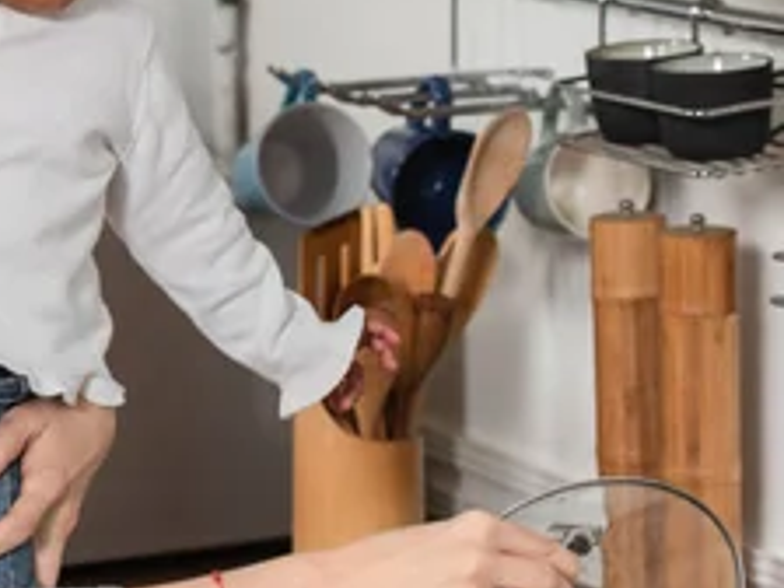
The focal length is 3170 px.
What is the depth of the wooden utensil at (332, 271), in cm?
221.1
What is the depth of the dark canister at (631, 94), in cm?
197.0
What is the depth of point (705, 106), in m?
1.910
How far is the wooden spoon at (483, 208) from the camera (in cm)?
213.1
